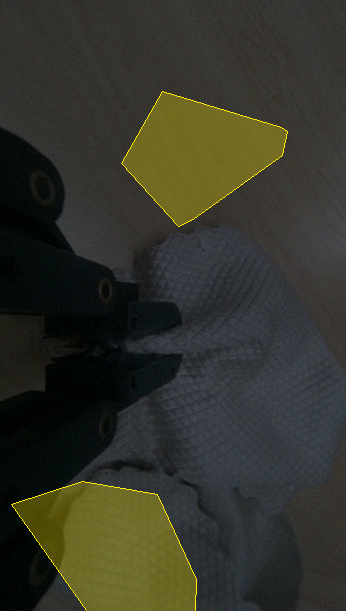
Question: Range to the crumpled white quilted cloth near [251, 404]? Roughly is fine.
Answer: The camera is 11 cm from the crumpled white quilted cloth near [251, 404].

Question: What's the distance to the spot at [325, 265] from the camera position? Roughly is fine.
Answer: Around 16 cm.

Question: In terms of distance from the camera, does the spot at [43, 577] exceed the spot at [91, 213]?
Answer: no

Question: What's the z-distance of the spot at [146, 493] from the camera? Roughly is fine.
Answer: That's 9 cm.

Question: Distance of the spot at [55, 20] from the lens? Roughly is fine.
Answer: About 10 cm from the camera.

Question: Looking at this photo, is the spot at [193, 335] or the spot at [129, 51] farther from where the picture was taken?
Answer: The spot at [129, 51], it's more distant.

